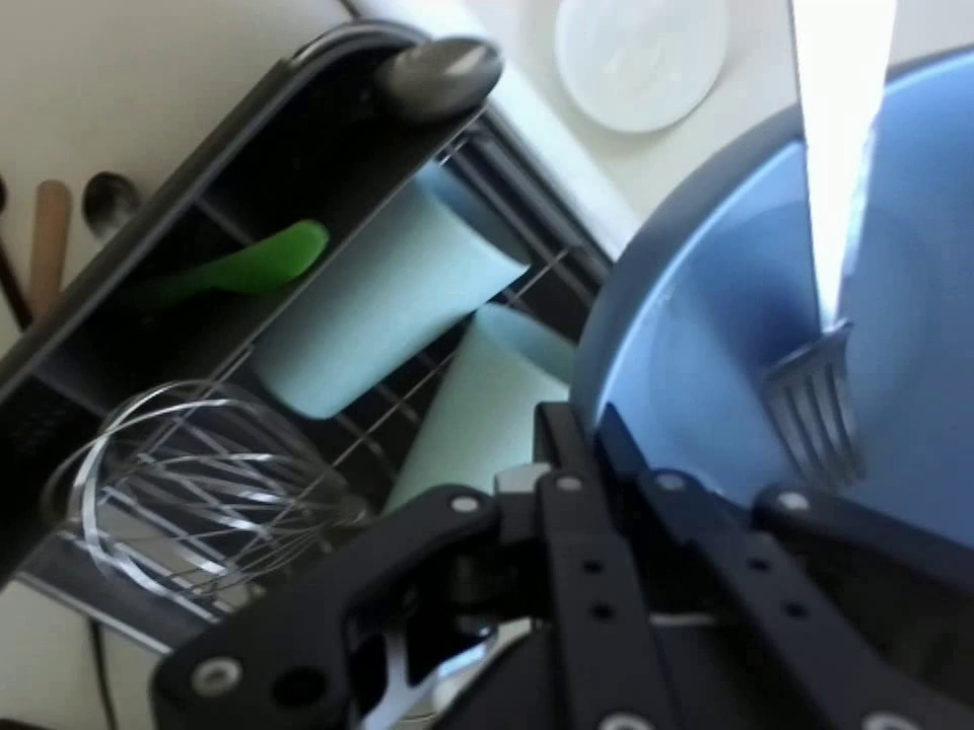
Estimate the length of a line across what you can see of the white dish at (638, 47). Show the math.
Physical size ≈ 13.5 cm
Opposite edges: (557, 66), (721, 66)
Apparent size = 721 − 557 = 164 px
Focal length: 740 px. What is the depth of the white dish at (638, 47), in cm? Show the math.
Depth = focal length × physical size / apparent size = 740 × 13.5 / 164 = 60.9 cm
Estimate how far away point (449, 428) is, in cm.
37.0
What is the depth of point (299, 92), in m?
0.29
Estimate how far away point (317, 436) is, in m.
0.46
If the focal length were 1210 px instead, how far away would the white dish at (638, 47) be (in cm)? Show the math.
Depth = focal length × physical size / apparent size = 1210 × 13.5 / 164 = 99.6 cm
